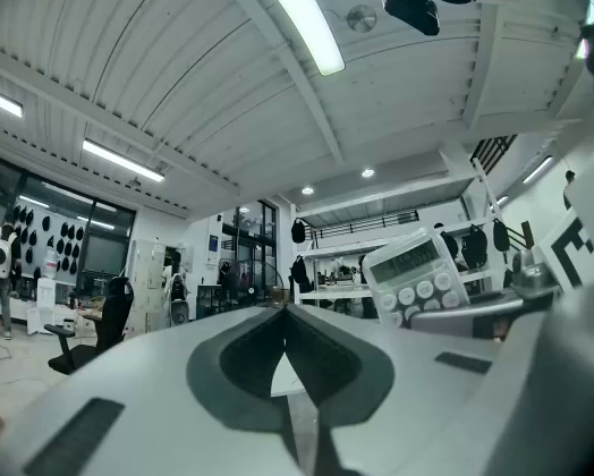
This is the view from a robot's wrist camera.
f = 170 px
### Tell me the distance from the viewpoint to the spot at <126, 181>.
7.4 ft.

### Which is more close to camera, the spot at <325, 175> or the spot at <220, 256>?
The spot at <325, 175>.

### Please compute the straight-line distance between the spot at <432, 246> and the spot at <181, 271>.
11.0 ft.

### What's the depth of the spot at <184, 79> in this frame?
3.3 ft.

